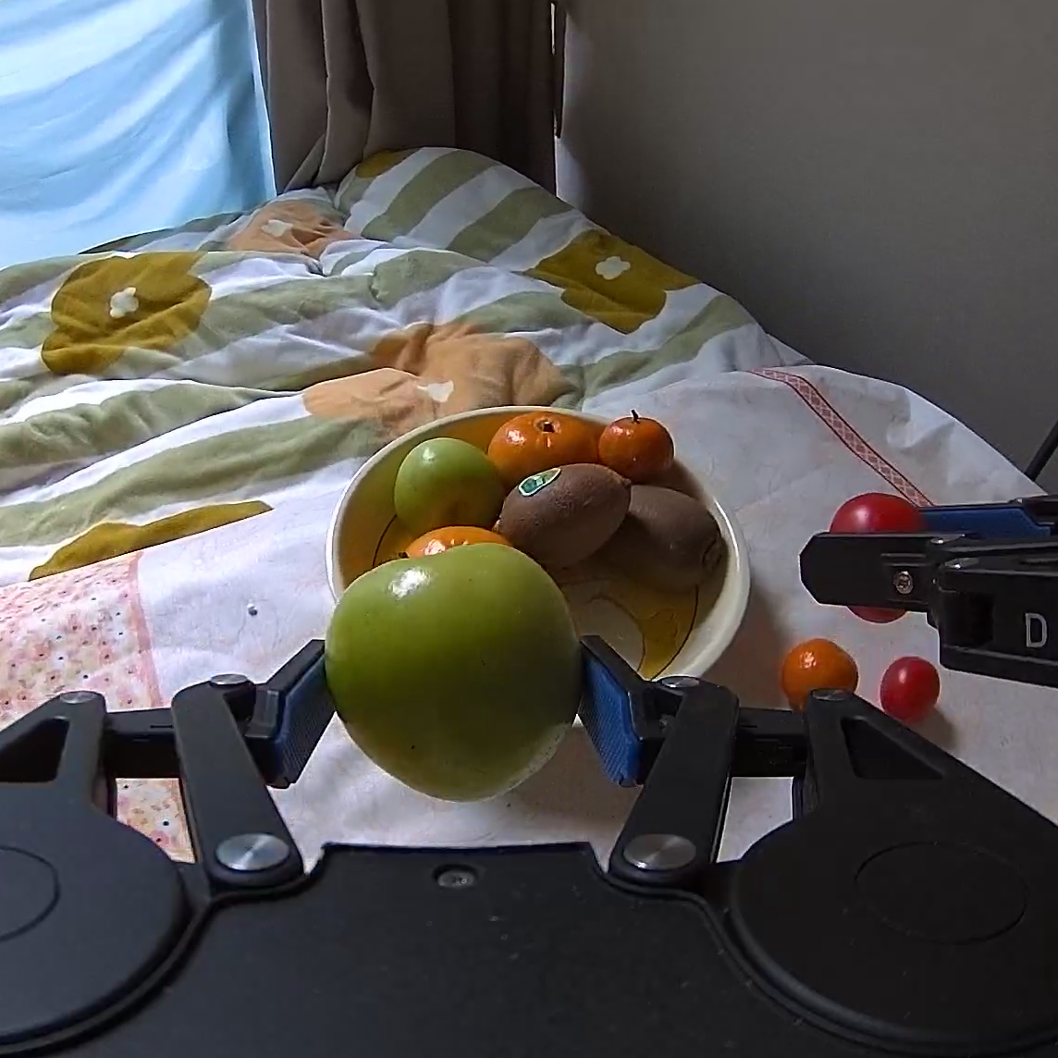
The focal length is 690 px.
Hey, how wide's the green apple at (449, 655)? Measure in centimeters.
4.7cm
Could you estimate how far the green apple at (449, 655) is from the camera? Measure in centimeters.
11.6cm
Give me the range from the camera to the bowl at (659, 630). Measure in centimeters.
31.4cm
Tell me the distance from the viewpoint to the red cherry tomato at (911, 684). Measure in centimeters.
26.3cm
